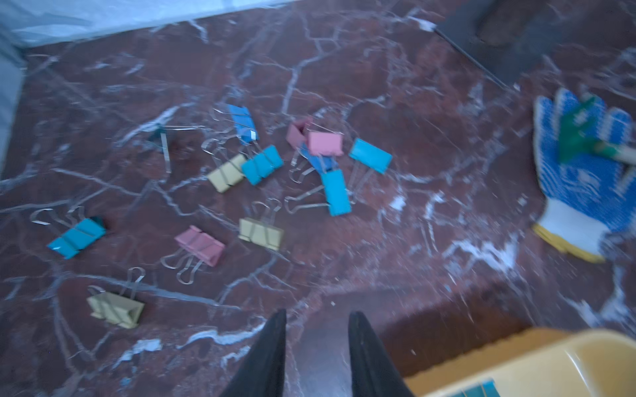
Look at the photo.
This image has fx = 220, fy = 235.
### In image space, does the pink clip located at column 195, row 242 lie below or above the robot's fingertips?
above

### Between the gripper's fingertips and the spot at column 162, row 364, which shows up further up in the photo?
the gripper's fingertips

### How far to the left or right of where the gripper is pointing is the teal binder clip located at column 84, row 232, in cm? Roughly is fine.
left by 29 cm

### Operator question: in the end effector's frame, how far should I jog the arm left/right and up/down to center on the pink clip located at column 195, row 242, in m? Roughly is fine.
left by 0.15 m / down by 0.08 m

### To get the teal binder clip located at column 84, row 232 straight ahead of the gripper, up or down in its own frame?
down

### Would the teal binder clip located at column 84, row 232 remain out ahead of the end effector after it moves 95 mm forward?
yes

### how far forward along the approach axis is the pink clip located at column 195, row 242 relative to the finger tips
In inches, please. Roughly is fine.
6 in

